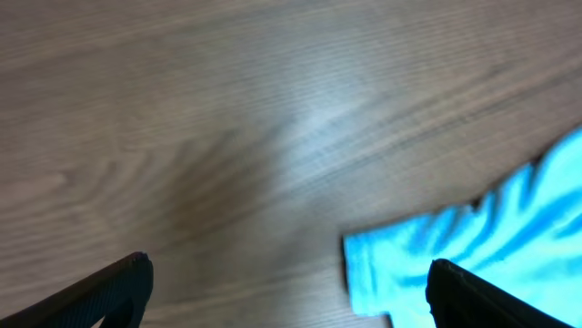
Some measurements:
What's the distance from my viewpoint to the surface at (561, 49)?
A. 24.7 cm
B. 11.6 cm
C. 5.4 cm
A
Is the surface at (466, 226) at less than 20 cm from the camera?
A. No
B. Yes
A
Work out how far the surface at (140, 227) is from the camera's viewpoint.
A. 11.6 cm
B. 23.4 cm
B
